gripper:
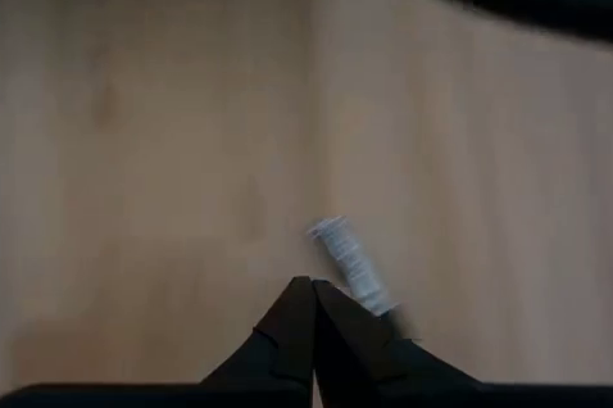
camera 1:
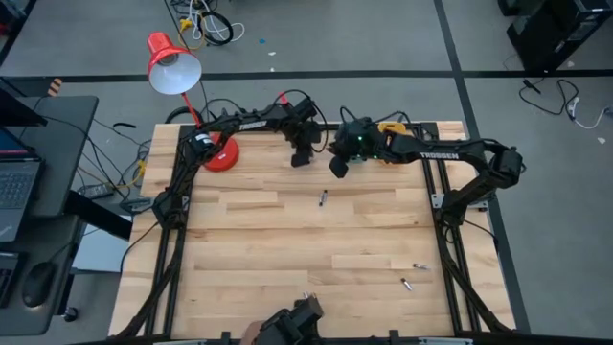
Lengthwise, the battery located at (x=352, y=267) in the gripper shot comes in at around 0.032 metres.
